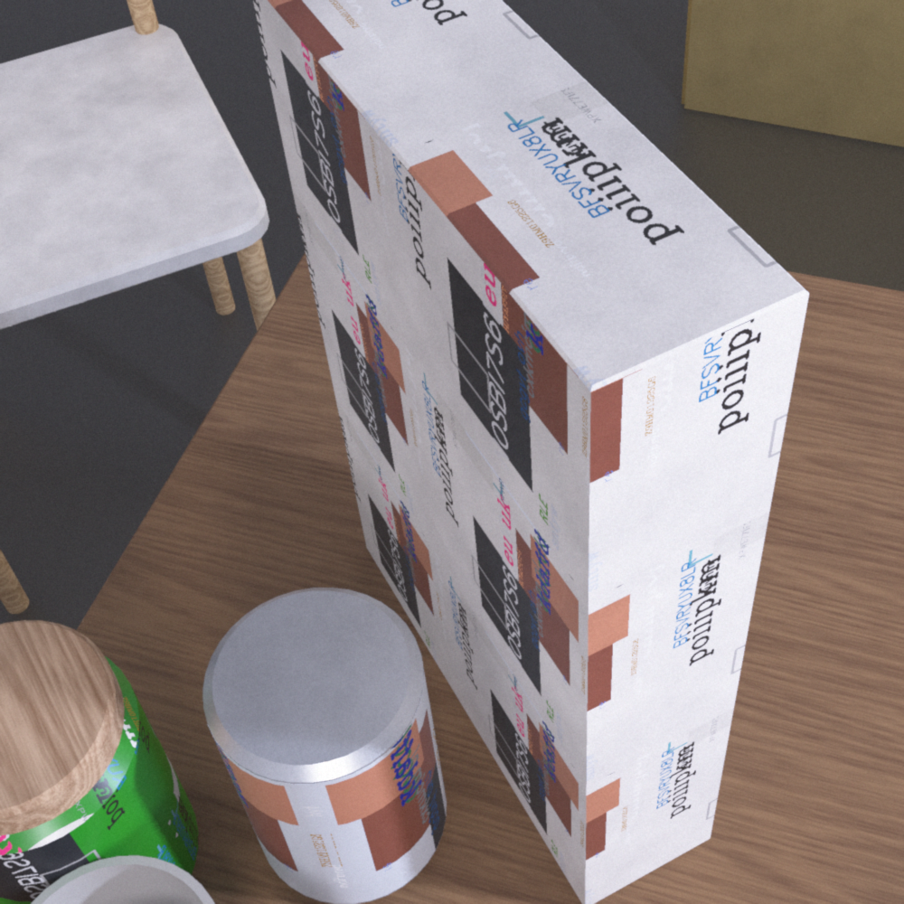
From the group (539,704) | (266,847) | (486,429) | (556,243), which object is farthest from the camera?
(266,847)

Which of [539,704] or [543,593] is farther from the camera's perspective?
[539,704]

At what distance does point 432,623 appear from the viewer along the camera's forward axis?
54.1 cm

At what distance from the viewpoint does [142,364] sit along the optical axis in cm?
187.9

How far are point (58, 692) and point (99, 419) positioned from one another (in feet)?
4.69

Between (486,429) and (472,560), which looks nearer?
(486,429)

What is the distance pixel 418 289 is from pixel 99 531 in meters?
1.41

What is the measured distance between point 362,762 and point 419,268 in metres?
0.16

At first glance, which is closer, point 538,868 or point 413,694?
point 413,694

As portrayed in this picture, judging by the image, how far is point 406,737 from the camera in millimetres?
437

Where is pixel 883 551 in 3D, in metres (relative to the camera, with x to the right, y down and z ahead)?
(0.190, 0.044, 0.590)

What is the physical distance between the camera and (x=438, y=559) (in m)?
0.48

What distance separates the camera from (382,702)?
0.44m

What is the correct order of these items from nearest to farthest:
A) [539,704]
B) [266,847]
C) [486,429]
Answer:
[486,429], [539,704], [266,847]

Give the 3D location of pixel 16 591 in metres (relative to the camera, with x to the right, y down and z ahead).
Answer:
(-0.518, 0.166, 1.600)

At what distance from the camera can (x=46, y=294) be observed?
1.31 meters

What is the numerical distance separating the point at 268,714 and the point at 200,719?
0.447 feet

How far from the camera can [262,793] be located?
439 mm

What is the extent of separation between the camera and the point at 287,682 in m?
0.44

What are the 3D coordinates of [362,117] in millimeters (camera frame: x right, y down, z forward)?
(-23, -86, 346)

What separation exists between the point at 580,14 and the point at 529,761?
2.07 meters

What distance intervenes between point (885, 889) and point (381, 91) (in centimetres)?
34.4

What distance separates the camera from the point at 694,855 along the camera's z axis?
509 millimetres
